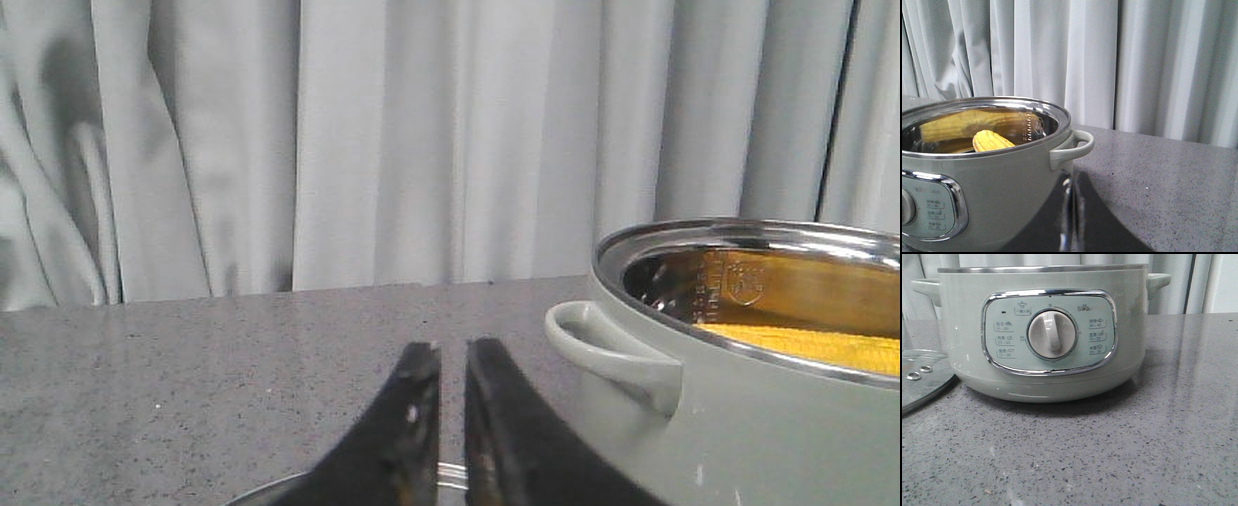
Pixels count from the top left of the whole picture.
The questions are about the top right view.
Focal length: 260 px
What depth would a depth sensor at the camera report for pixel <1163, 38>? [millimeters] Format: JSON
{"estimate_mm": 641}
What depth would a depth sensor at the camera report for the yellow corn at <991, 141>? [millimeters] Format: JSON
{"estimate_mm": 377}
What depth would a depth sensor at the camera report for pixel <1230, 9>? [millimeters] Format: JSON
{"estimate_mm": 562}
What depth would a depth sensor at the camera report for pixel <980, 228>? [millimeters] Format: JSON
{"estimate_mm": 263}
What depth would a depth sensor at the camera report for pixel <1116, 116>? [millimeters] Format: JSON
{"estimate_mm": 720}
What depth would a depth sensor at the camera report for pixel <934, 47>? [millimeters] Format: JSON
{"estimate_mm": 910}
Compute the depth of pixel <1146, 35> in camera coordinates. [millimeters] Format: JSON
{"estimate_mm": 620}
